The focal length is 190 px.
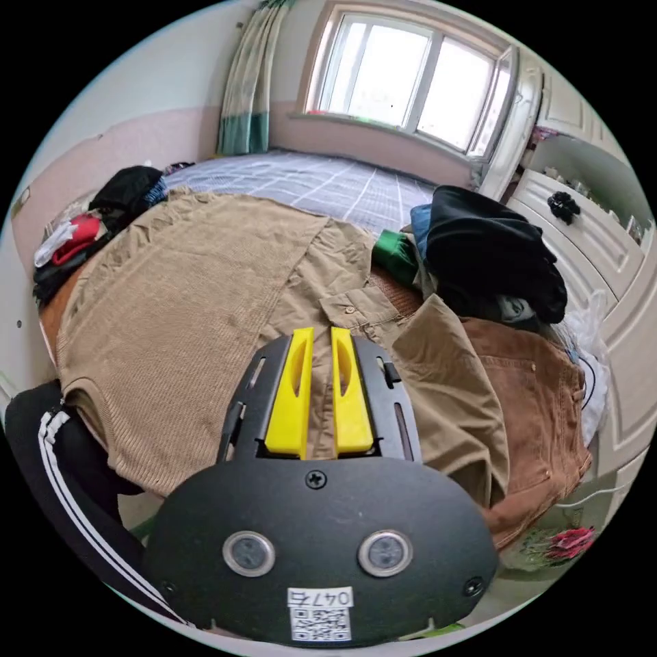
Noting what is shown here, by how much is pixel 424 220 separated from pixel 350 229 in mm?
234

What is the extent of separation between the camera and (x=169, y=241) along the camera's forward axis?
41.2 centimetres

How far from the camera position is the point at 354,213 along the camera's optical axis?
2.335ft

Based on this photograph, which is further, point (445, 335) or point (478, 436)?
point (445, 335)

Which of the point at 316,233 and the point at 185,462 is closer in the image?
the point at 185,462

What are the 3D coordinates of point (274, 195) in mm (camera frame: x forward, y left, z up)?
(710, 252, 624)

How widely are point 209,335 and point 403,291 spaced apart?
0.435 metres

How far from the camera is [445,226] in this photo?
0.932ft

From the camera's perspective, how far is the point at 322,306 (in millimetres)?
362

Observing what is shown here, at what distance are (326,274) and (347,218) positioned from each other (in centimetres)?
39.4

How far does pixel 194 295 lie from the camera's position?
335 mm

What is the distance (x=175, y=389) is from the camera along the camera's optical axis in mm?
234

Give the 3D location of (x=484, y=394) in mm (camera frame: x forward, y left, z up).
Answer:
(161, -165, -64)

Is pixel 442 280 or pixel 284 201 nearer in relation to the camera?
pixel 442 280

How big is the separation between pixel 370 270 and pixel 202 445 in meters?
0.498

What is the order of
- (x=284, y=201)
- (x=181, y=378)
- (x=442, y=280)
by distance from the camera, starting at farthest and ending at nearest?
(x=284, y=201), (x=442, y=280), (x=181, y=378)

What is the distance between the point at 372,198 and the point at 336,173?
1.755 ft

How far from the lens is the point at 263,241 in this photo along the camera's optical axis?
0.473 metres

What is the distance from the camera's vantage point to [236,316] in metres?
0.328

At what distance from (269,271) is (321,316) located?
171 mm

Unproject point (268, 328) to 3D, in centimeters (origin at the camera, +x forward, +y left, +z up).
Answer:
(32.6, 10.9, 1.0)

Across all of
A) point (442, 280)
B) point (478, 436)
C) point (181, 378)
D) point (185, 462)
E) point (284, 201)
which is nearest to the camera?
point (478, 436)

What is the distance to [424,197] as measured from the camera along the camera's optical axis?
1.194 metres
